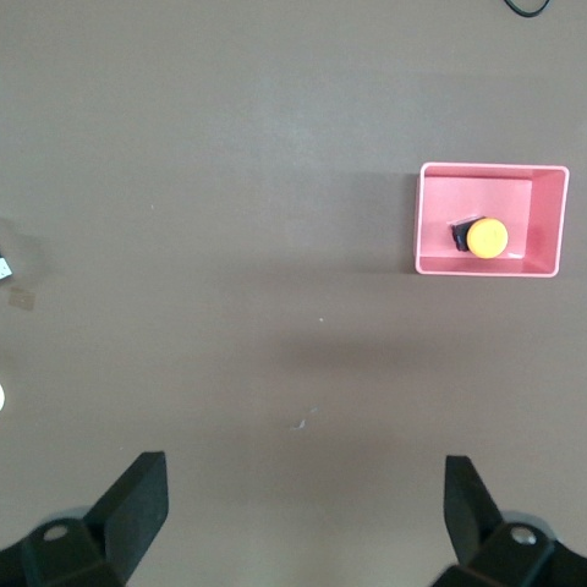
Teleop here, how wide is the yellow button so I can set the jaws, in cm? 3.9 centimetres
Is it the pink box or the yellow button that's closer to the camera? the yellow button
